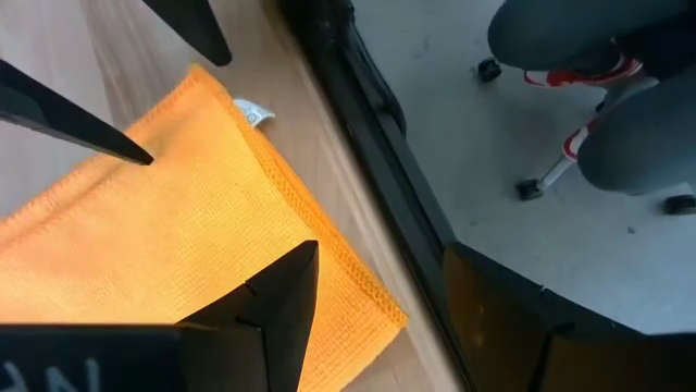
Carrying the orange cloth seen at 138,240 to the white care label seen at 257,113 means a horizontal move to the right in the frame.
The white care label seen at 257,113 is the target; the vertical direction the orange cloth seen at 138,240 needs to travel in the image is up.
